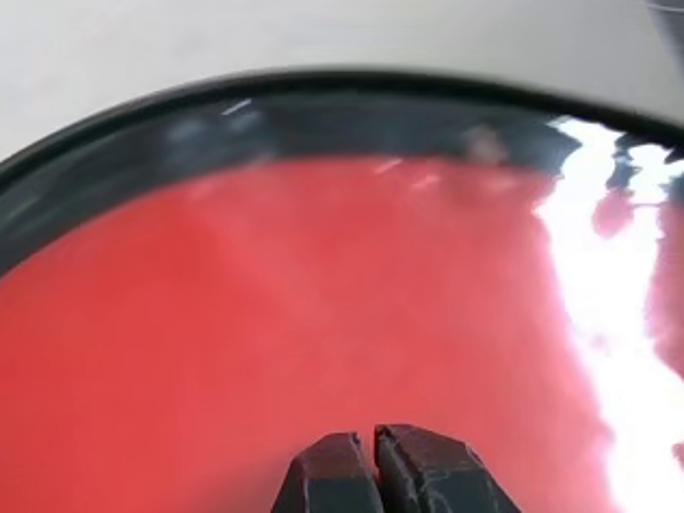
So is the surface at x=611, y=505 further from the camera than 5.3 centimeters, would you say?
yes
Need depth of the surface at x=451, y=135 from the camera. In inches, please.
6.4 inches or so.
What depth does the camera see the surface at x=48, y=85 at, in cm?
Around 17.8 centimeters.
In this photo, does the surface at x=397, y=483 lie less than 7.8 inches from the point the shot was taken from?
yes
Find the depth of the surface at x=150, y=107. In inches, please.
I'd say 5.8 inches.
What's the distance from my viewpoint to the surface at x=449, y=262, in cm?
That's 14.4 centimeters.
